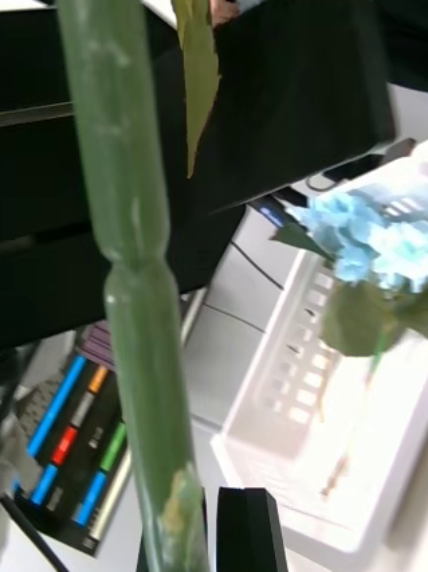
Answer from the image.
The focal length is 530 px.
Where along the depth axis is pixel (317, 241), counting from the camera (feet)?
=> Roughly 2.0 feet from the viewpoint.
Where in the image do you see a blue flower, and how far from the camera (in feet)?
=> (383, 242), 1.7 feet
